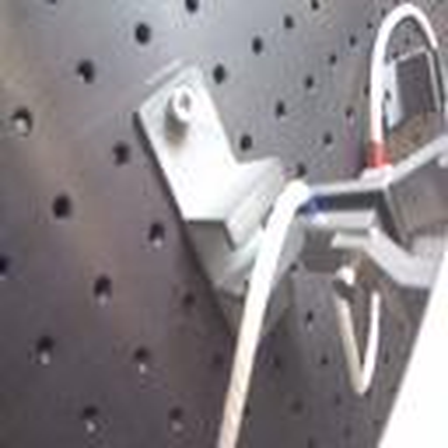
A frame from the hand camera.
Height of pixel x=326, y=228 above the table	41 mm
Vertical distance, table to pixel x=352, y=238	53 mm
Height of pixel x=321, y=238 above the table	38 mm
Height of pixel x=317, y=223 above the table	37 mm
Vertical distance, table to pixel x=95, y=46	0 mm
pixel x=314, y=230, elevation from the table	35 mm
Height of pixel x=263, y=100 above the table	0 mm
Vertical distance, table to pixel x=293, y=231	29 mm
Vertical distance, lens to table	119 mm
